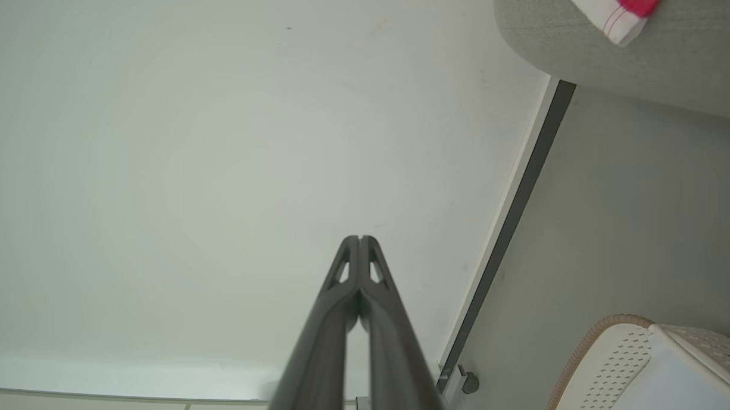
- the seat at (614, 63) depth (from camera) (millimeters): 222
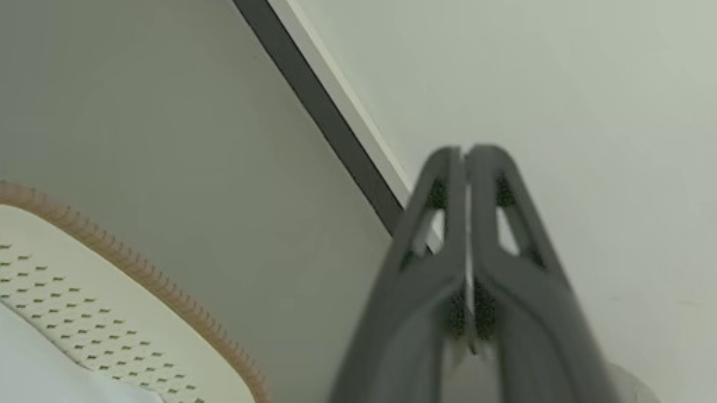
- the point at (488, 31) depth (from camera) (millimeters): 718
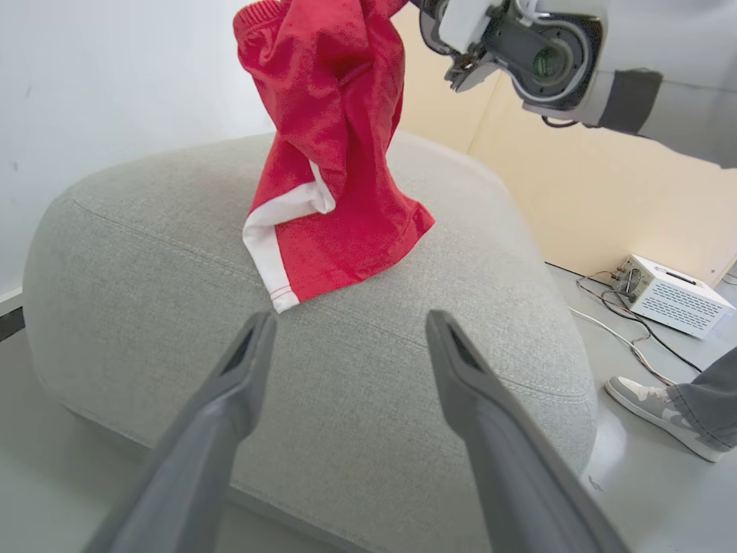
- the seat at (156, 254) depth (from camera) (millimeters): 294
